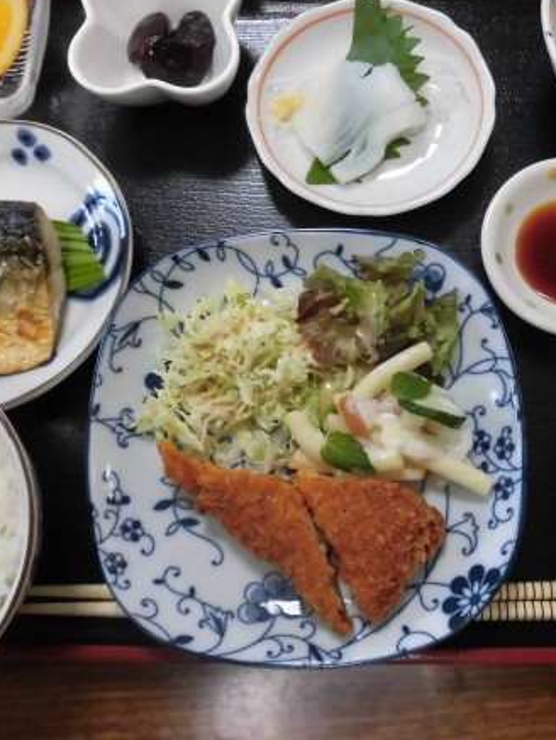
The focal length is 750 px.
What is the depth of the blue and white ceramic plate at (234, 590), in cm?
29.6
